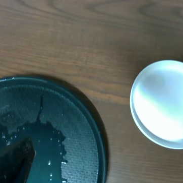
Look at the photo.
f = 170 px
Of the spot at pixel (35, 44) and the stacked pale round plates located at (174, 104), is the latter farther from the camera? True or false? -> False
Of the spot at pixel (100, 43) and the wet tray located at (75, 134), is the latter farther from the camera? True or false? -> False
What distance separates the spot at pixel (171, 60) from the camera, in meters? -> 0.339 m.
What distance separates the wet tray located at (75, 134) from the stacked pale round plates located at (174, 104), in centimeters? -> Looks like 22.0 cm.
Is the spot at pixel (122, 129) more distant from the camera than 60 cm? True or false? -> False
